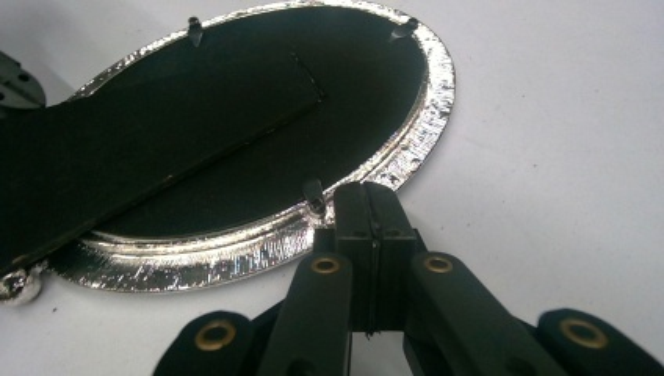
Point [256, 234] — depth, in m? Answer: 0.090 m
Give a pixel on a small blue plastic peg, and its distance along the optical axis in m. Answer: Small blue plastic peg not found
How far does the camera sit from the small black peg seen at [313, 191], in m? Answer: 0.094 m
